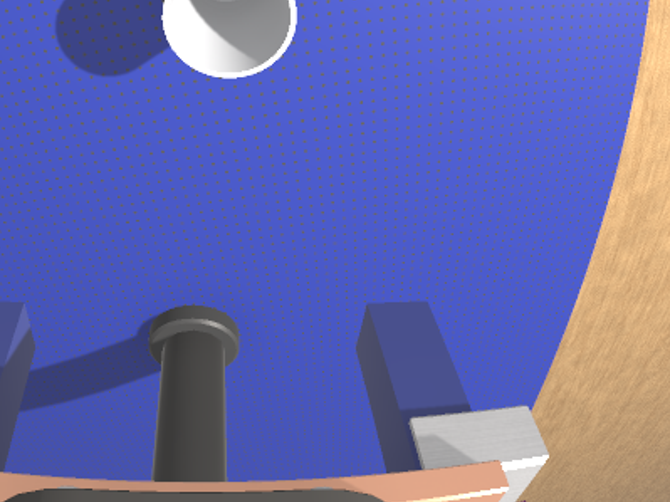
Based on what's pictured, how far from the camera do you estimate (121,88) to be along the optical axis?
0.385 metres

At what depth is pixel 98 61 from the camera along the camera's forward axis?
1.206 feet

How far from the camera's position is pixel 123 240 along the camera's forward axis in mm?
480

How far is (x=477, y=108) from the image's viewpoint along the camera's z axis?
0.447 metres

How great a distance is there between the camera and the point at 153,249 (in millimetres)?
491

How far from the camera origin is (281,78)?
15.88 inches

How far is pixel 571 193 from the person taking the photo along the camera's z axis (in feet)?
1.725
